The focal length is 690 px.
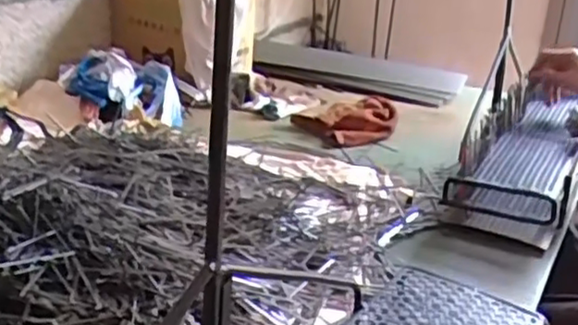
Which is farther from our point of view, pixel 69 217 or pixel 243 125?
pixel 243 125

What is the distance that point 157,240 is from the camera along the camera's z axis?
788mm

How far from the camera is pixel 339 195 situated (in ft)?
3.539

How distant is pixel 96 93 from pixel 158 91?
0.578 feet

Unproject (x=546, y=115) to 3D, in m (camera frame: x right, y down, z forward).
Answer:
(0.461, -0.085, 1.231)

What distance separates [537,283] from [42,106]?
3.164 feet

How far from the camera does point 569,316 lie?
0.980m

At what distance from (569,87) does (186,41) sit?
0.847 meters

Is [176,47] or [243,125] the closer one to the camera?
[243,125]

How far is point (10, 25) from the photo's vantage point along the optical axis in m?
1.431

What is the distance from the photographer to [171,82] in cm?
147.9

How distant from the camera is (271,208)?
924mm

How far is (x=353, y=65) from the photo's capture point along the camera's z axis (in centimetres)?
178.3

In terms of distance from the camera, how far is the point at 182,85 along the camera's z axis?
1501 millimetres

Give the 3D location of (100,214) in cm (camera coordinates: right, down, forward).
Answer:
(-21.6, 5.9, 78.5)

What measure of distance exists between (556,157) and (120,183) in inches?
25.59

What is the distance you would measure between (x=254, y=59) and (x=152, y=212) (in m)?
0.951

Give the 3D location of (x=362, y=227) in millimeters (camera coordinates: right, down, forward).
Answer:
(106, 93, 985)

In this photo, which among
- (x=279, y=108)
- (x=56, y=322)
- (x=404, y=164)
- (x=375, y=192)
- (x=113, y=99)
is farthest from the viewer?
(x=279, y=108)

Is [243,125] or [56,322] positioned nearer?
[56,322]

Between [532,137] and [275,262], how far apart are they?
525mm

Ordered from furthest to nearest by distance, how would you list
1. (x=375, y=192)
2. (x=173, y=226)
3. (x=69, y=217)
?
(x=375, y=192) → (x=173, y=226) → (x=69, y=217)

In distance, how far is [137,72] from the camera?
1.473 m
